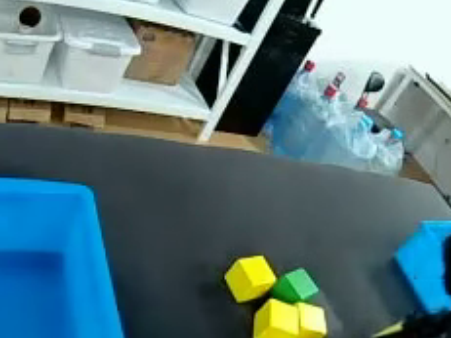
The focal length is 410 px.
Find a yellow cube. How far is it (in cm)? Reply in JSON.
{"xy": [248, 276], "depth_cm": 36.4}
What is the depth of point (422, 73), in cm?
252.2
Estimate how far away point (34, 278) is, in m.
0.302
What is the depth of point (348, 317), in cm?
42.3
